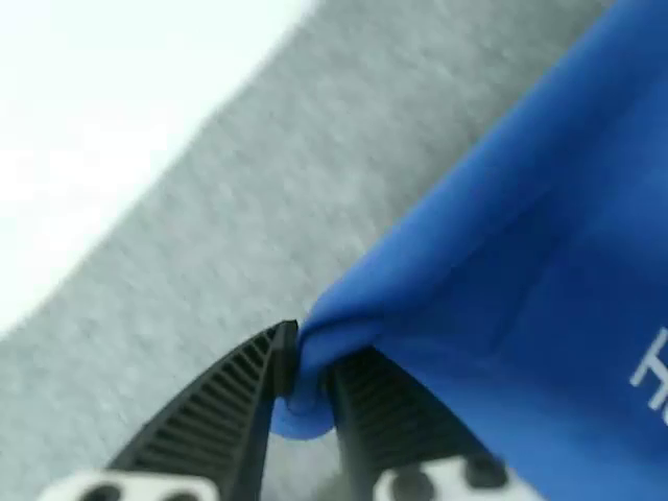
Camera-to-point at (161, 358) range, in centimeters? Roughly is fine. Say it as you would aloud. Twenty-five centimetres.
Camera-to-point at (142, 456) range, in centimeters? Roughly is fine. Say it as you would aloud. Eight centimetres.
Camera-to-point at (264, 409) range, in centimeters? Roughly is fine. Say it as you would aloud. Ten centimetres.
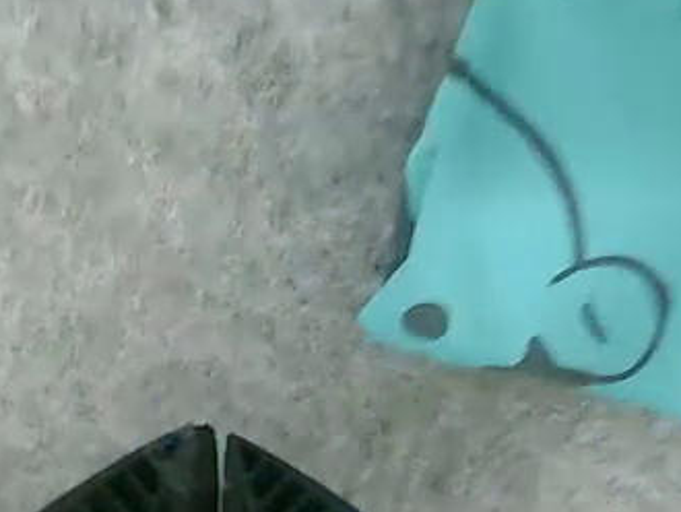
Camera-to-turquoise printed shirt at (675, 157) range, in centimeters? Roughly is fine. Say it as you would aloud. Eighteen centimetres.
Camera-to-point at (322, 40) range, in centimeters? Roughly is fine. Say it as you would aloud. Nineteen centimetres.
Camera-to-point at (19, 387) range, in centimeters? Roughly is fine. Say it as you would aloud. Twenty-three centimetres.
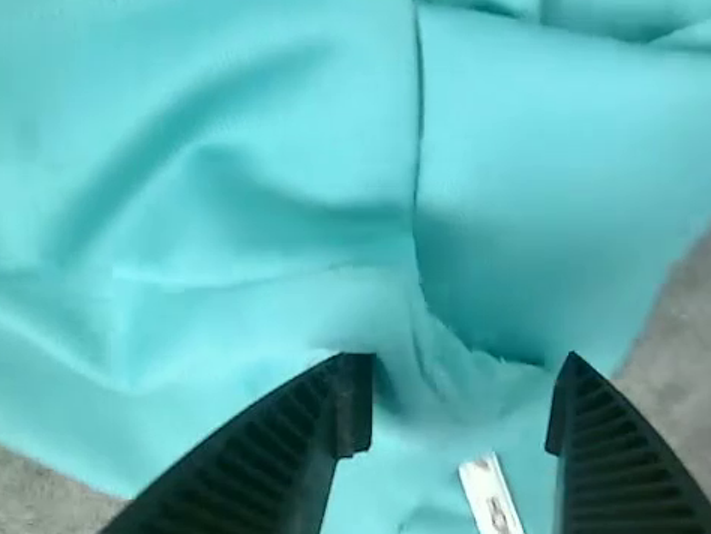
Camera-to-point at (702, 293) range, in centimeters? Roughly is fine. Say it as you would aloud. Seventeen centimetres.
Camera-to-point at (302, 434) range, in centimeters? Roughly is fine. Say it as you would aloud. Eleven centimetres.
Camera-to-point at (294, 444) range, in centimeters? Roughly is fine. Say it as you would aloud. Eleven centimetres.
